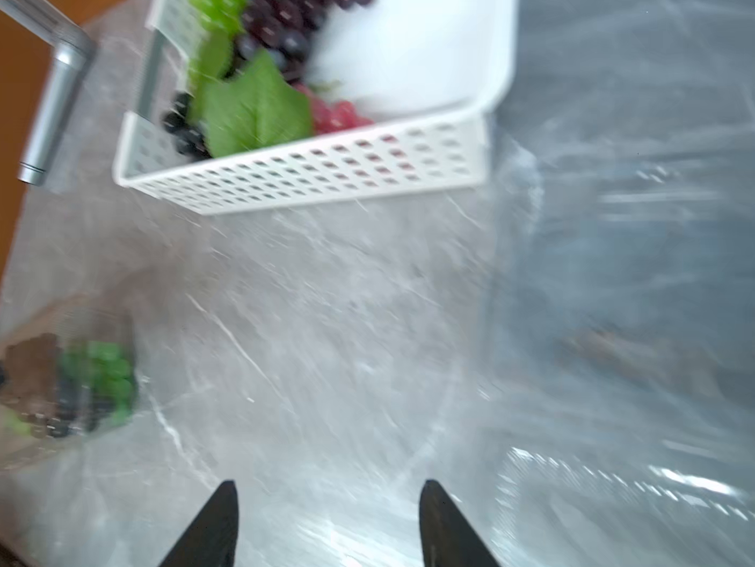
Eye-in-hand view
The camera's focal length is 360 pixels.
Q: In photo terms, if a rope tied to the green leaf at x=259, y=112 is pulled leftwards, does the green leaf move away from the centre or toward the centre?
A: away from the centre
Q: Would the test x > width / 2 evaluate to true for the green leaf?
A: no
